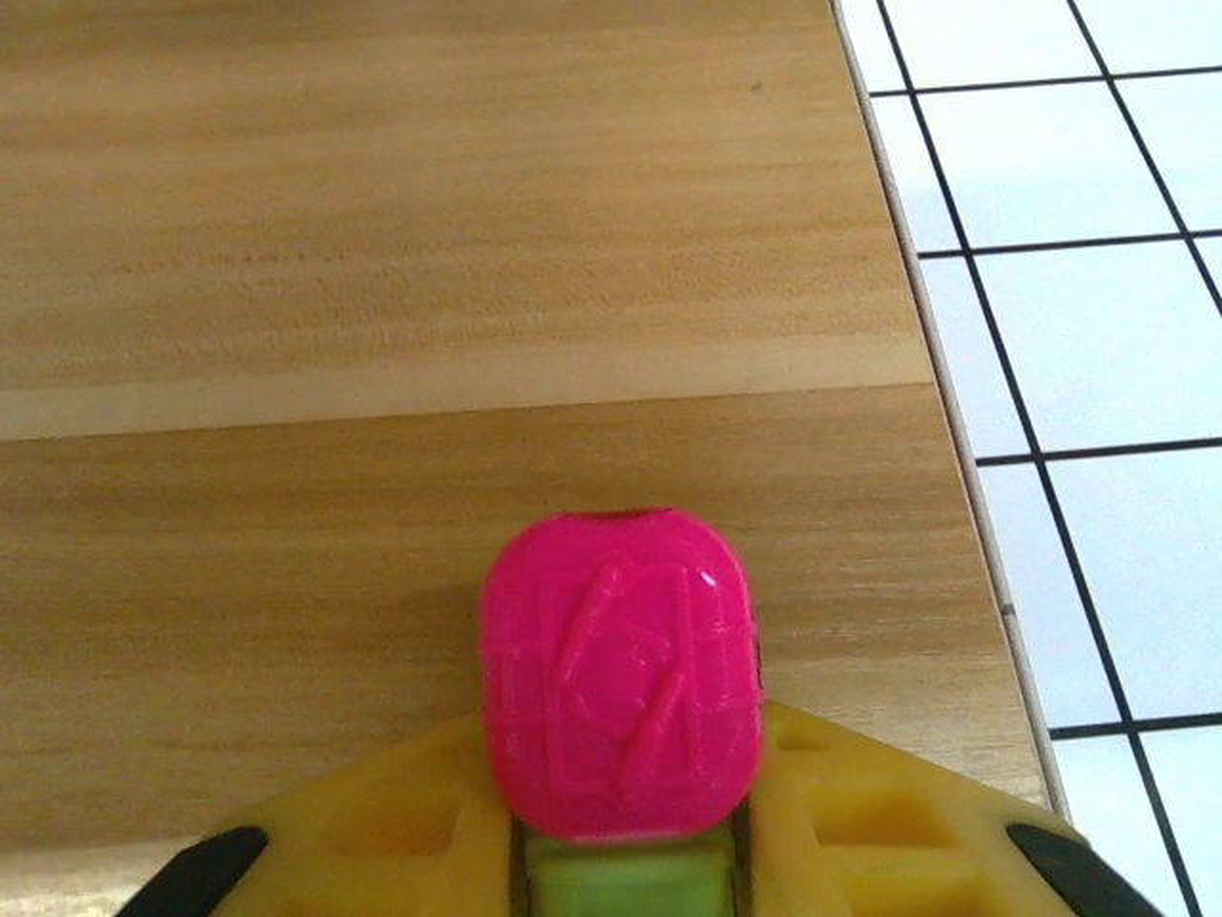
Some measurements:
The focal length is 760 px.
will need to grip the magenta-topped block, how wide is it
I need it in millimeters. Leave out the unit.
24

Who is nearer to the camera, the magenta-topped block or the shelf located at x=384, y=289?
magenta-topped block

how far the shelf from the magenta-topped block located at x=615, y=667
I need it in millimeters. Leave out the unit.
93

